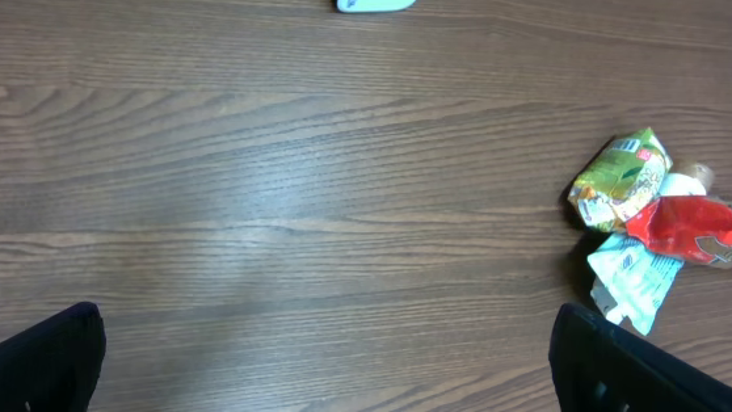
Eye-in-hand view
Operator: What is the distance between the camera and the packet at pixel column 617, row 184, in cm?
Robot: 44.7 cm or so.
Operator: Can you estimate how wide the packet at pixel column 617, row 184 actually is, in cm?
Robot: 7.4 cm, roughly.
